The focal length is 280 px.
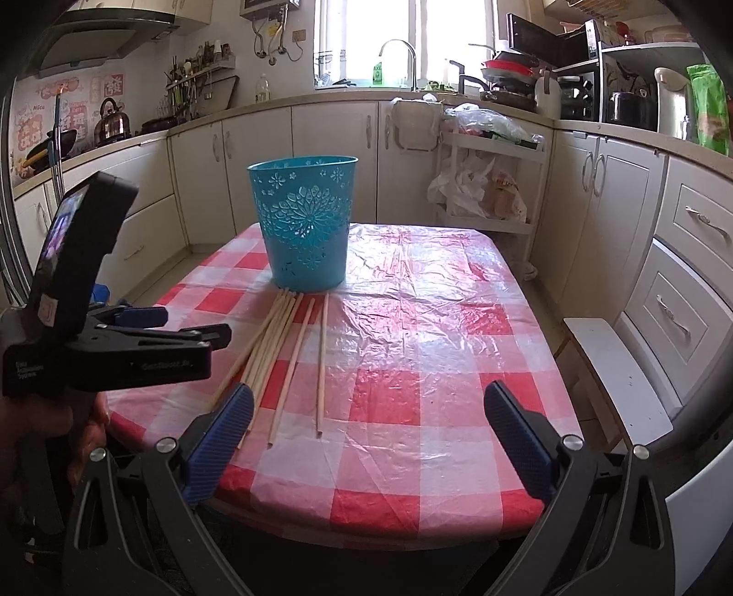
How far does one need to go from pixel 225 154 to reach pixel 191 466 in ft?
4.694

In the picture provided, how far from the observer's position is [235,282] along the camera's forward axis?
0.371 meters

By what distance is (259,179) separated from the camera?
0.876ft

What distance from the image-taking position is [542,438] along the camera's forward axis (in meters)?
0.070

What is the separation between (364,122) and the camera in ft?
3.153

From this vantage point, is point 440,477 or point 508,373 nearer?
point 440,477

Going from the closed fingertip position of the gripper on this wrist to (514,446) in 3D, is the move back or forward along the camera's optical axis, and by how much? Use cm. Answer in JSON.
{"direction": "back", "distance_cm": 4.7}

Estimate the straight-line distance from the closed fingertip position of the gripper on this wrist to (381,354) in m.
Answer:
0.136

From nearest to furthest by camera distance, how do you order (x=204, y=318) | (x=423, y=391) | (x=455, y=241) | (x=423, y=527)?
(x=423, y=527), (x=423, y=391), (x=204, y=318), (x=455, y=241)

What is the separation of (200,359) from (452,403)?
0.186m

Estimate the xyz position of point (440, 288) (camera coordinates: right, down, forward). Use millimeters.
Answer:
(94, -24, 360)

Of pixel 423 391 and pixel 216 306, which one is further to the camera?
pixel 216 306

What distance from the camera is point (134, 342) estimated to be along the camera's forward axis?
101 millimetres

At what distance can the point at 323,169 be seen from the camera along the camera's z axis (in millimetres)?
262

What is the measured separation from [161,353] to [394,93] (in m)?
1.165

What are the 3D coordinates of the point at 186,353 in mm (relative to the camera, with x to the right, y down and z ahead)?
(-93, 24, 122)

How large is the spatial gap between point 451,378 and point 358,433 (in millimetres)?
98

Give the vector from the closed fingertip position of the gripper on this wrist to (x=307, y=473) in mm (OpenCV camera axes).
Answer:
(-42, 76, 34)

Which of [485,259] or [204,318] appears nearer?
[204,318]

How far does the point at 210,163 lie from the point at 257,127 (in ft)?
1.056

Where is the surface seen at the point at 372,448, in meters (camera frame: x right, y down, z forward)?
(0.003, 0.100, 0.182)

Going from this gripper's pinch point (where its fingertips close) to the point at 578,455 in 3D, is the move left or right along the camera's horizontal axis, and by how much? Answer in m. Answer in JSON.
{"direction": "right", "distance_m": 0.060}

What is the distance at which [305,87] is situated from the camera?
1.272 metres

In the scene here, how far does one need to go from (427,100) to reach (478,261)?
765mm

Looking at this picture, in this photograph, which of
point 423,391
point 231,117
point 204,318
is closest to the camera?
point 423,391

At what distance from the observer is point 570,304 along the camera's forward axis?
0.824 m

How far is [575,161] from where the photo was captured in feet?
2.337
